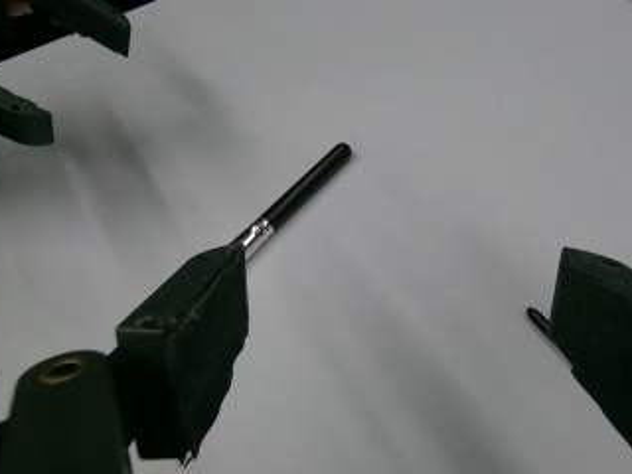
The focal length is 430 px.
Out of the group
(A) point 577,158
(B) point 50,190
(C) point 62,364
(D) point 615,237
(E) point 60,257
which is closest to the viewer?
(C) point 62,364

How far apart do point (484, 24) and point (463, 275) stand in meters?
0.23

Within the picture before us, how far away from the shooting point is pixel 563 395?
0.582 ft

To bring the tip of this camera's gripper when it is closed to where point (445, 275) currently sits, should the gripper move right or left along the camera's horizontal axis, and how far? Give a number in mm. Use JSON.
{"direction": "right", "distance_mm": 49}

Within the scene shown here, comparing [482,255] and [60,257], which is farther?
[60,257]

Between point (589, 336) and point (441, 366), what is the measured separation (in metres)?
0.12

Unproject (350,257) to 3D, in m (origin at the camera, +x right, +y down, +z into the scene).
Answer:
(0.020, 0.012, 0.239)

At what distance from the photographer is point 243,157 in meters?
0.30

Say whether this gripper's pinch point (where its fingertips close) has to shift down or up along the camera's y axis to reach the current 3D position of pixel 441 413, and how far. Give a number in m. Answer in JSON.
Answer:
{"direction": "down", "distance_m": 0.072}

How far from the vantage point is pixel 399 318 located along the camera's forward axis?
21.3 centimetres

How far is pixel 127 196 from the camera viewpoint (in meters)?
0.30

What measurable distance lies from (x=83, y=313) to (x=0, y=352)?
0.153 feet

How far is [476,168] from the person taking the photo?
25.6cm

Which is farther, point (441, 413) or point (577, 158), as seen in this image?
point (577, 158)

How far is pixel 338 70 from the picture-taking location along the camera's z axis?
33.6 cm

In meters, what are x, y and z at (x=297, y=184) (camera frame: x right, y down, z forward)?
(-0.011, -0.032, 0.262)

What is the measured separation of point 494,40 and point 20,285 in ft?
1.21

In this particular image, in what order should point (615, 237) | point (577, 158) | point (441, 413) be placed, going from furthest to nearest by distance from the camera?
point (577, 158), point (615, 237), point (441, 413)

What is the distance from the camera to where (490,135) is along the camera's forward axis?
26.8cm

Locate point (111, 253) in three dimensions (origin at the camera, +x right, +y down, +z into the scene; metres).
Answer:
(-0.124, 0.010, 0.275)

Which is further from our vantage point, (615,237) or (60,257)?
(60,257)

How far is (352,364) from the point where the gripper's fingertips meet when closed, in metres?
0.11

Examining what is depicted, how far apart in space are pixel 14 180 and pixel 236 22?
22.4 centimetres

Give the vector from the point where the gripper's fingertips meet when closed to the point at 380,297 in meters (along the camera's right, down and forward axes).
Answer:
(0.014, 0.025, 0.111)

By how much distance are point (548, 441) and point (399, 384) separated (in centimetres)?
6.6

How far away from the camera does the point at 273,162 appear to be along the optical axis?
0.29 meters

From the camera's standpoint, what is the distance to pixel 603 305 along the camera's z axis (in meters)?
0.08
